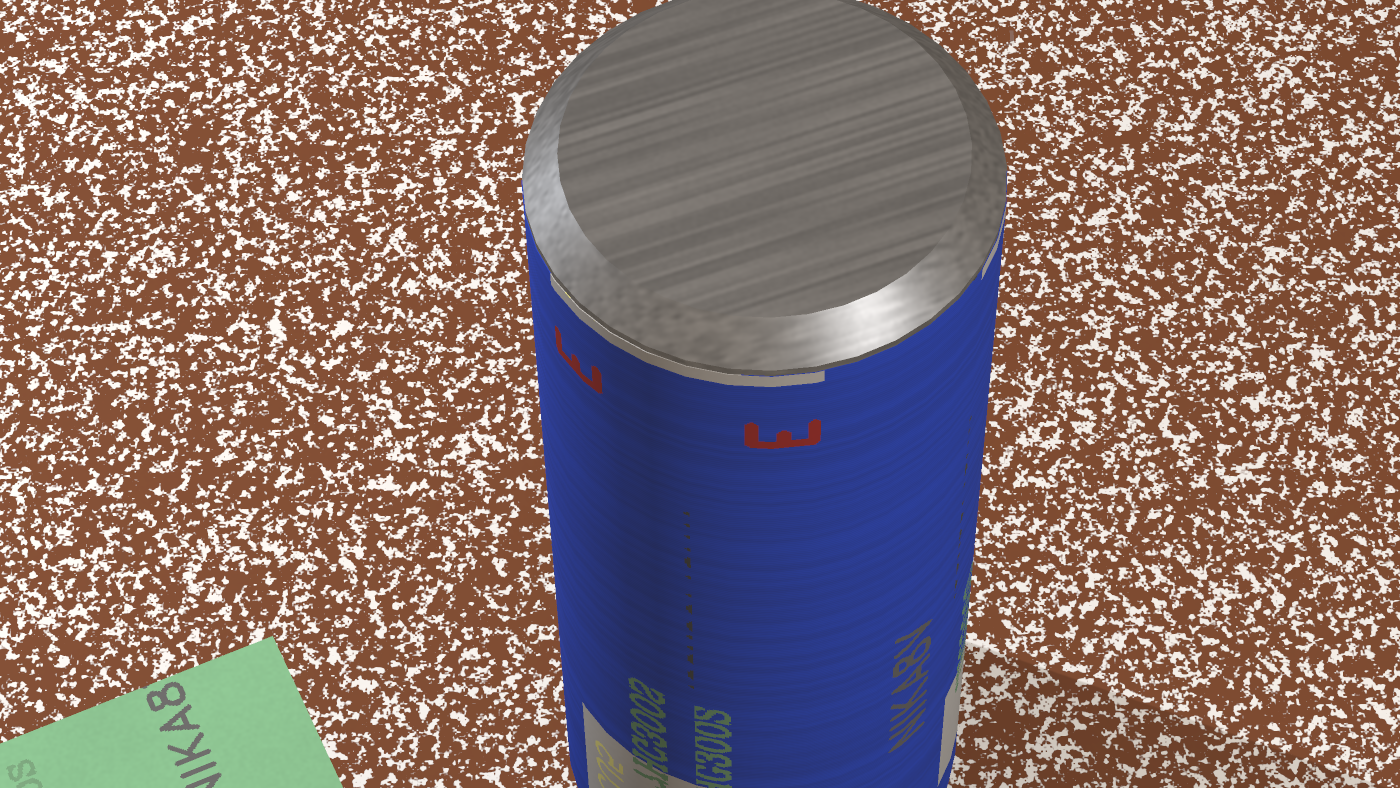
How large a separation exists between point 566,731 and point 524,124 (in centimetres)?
10.7

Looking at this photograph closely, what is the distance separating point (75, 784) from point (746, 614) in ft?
0.326

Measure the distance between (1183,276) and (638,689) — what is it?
0.140 meters

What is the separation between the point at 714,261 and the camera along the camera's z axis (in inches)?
15.64

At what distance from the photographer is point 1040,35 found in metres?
0.587

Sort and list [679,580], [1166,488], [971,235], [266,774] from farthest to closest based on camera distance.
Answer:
[1166,488] → [266,774] → [679,580] → [971,235]

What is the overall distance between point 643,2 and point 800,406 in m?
0.203

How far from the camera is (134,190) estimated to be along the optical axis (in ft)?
1.877

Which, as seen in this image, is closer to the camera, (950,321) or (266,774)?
(950,321)

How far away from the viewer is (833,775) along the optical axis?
47.1cm

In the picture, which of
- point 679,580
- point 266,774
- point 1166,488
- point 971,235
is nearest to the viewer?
point 971,235

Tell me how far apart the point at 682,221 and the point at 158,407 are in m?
0.169

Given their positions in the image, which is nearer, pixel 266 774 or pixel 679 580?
pixel 679 580

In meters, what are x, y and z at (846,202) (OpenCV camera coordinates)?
(0.016, -0.021, 0.401)

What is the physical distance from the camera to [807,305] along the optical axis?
0.394 meters

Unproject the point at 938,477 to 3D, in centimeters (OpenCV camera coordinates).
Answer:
(2.7, 1.0, 42.7)

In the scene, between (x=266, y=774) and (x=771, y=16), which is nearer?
(x=771, y=16)

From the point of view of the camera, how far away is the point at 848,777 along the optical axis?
47.3cm

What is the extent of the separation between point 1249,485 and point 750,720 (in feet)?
0.374

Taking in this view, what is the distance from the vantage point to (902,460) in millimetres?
417

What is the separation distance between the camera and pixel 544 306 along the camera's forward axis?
0.412 m

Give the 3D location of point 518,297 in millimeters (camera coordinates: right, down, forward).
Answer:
(-27, -14, 560)

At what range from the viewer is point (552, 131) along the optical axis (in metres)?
0.408
